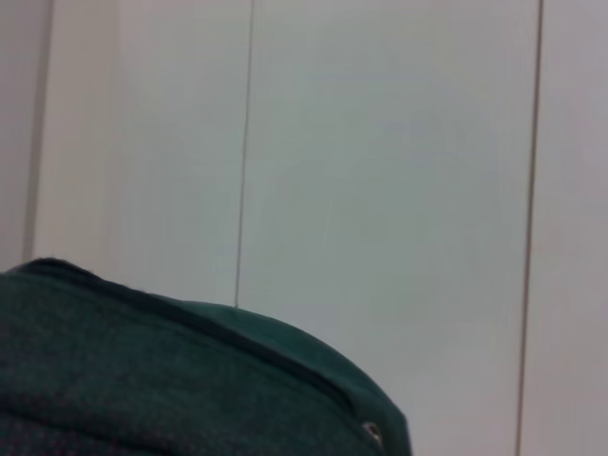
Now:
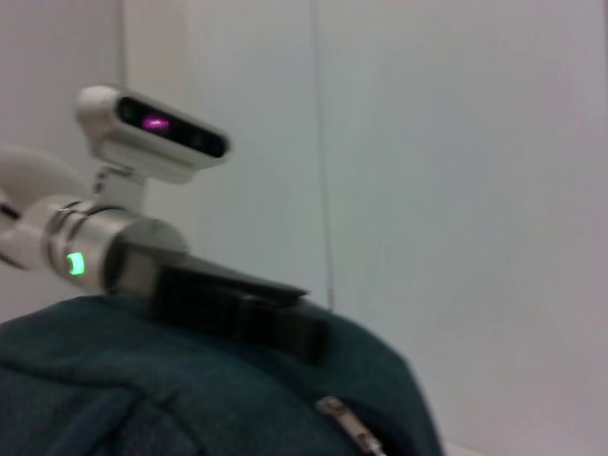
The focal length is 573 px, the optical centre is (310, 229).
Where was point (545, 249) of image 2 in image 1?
[445, 291]
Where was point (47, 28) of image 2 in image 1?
out of view
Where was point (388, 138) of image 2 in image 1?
[302, 163]
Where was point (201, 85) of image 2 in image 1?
[115, 86]
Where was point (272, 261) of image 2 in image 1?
[170, 279]
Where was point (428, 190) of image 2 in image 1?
[338, 220]
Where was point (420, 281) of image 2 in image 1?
[321, 313]
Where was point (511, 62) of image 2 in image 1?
[428, 102]
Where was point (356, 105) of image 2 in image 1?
[274, 126]
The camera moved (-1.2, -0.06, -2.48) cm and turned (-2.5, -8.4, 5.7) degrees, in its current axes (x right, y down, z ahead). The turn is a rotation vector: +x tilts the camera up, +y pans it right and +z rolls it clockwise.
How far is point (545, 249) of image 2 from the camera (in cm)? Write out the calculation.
Match in image 1: (445, 291)
Lens distortion: small
Without the rotation = (445, 291) rotated by (2.5, 8.4, -5.7) degrees = (541, 250)
Shift in x = 541 - 545 = -4 px, too small to triangulate
Depth by eye ~ 48.8 cm
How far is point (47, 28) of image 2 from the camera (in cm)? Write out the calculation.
Match in image 1: out of view, so can't triangulate
Depth by eye ~ 115.2 cm
